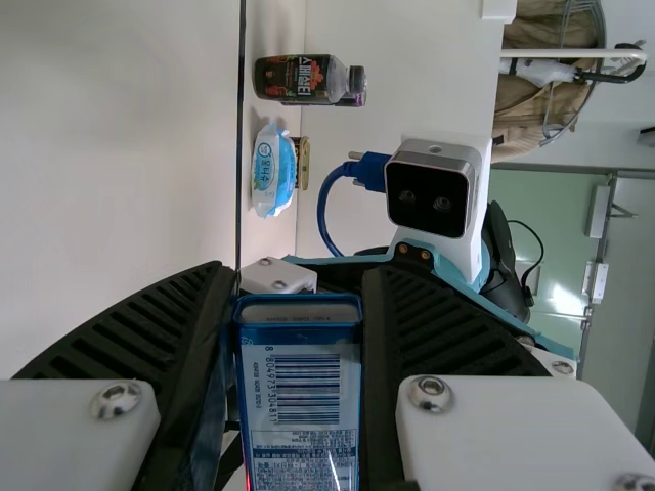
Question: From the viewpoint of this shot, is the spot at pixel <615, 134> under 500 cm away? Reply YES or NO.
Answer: YES.

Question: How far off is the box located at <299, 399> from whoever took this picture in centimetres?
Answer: 11.4 cm.

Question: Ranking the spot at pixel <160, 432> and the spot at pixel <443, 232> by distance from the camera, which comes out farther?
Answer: The spot at pixel <443, 232>.

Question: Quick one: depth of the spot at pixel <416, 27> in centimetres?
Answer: 77.2 cm.

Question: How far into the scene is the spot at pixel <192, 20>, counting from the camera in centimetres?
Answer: 43.9 cm.

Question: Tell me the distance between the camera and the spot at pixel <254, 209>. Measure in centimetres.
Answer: 66.0 cm.

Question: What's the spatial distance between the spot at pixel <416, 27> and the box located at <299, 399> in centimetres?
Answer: 82.3 cm.

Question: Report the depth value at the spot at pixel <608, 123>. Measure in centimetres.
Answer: 227.9 cm.

